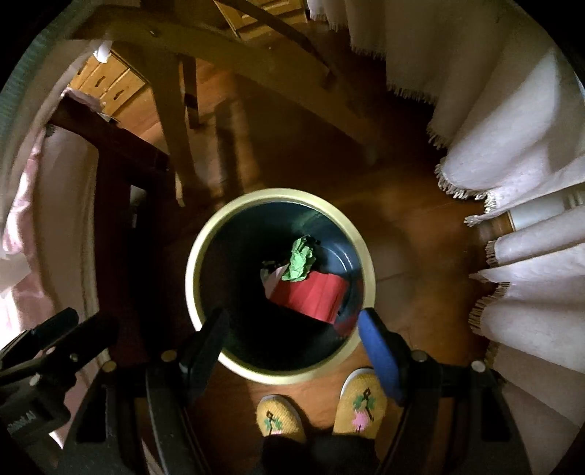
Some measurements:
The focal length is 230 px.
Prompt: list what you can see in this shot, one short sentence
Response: A round bin with some crumpled trash in it, a wooden floor, fringed curtains, wooden furniture legs, a pair of slippers and black gripper parts.

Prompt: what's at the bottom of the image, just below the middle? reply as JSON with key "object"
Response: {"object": "pair of slippers"}

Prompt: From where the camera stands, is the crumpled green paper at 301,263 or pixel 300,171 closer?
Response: crumpled green paper at 301,263

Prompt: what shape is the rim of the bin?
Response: round, like a ring

